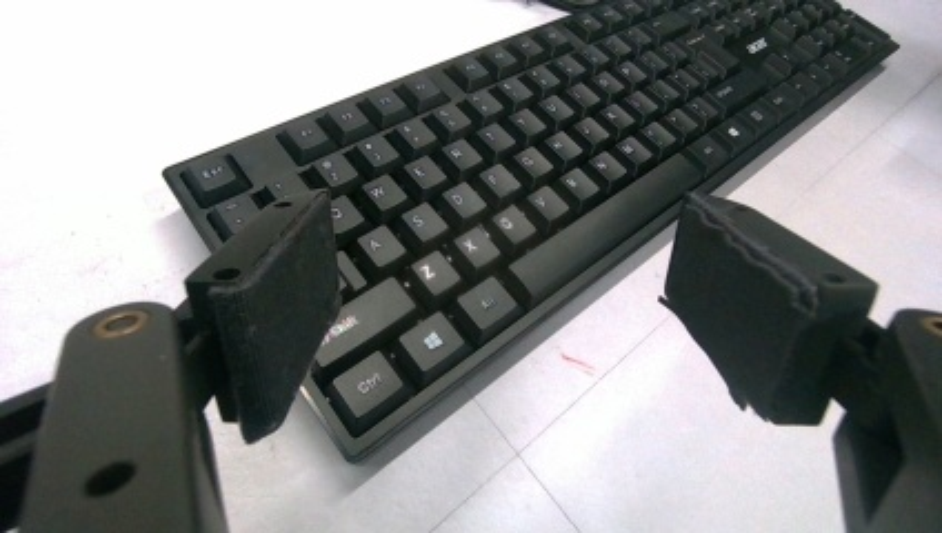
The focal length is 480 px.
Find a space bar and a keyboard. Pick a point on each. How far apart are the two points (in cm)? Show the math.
Space bar: pixel (576, 247), depth ≈ 18.5 cm
Keyboard: pixel (507, 165), depth ≈ 20.4 cm
Difference across the image ≈ 4.3 cm
Depth difference = 20.4 − 18.5 = 1.9 cm
Straight-line distance = √(difference across the image² + depth difference²) = √(4.3² + 1.9²) = 4.7 cm
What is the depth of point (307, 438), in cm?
15.0
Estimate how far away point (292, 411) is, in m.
0.153
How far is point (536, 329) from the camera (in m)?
0.182
